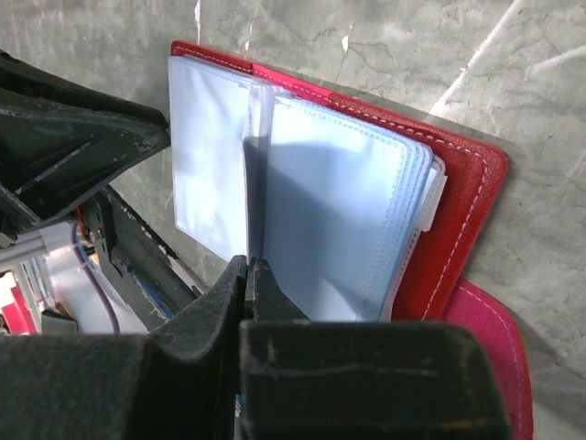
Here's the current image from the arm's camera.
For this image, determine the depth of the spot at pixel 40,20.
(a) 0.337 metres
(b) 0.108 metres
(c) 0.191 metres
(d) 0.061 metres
(a) 0.337 metres
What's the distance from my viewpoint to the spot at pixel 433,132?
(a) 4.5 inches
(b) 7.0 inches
(a) 4.5 inches
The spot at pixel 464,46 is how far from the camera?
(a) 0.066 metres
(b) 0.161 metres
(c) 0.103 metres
(c) 0.103 metres
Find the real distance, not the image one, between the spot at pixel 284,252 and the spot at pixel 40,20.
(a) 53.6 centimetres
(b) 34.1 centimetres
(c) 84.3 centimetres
(b) 34.1 centimetres
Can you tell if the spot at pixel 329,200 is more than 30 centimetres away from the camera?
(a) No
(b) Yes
(a) No
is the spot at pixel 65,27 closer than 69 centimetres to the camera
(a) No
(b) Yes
(b) Yes
